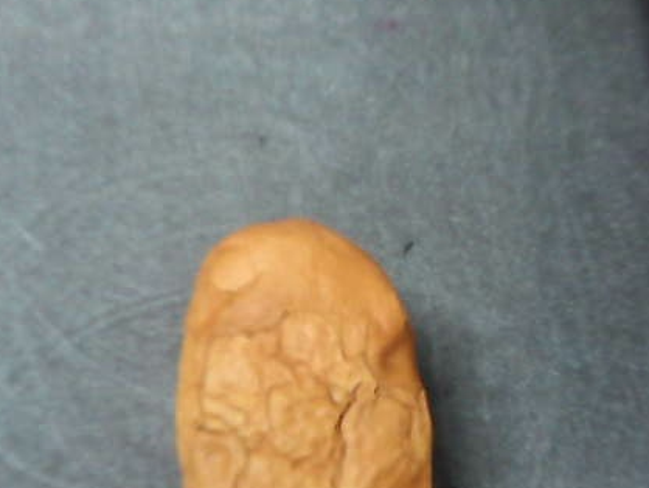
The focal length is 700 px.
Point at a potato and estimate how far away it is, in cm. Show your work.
Pixel: (311, 460)
Endpoints: (182, 475), (431, 440)
Apparent size = sqrt((431 - 182)^2 + (475 - 440)^2) = 251 px
Actual size: about 4.6 cm
Depth = focal length * actual size / apparent size = 700 * 4.6 / 251 = 12.8 cm
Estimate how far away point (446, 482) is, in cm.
17.1
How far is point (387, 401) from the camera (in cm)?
12.7
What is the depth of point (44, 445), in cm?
17.2
